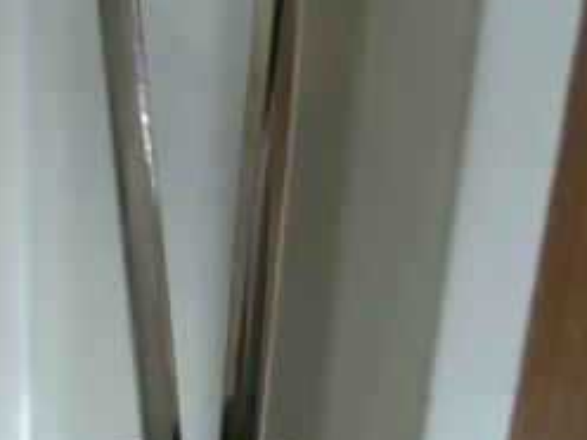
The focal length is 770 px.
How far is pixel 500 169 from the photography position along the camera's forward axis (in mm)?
129

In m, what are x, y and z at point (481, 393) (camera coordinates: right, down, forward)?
(0.032, 0.030, 0.138)

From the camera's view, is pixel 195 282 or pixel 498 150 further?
pixel 195 282

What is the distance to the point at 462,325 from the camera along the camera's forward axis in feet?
0.442

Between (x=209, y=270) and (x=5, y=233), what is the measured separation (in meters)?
0.046

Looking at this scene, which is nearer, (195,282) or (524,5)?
(524,5)

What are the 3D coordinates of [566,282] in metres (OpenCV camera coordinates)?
(0.064, 0.015, 0.191)

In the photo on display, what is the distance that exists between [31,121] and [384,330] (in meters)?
0.093

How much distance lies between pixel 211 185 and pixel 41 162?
0.038 m

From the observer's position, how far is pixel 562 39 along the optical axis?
0.407 feet

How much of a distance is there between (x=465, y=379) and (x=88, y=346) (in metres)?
0.088

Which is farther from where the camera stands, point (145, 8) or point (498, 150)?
point (145, 8)

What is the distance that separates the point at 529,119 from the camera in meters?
0.127

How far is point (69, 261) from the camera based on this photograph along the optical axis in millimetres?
172

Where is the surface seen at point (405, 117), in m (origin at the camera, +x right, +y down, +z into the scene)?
(0.024, -0.023, 0.172)

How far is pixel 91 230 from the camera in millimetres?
170

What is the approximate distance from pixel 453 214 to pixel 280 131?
0.169ft

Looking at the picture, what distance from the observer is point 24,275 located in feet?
0.557

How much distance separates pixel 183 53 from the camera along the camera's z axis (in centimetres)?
16.3

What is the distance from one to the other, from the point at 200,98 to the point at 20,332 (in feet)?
0.223

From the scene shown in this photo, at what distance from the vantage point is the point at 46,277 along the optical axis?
17.1 cm
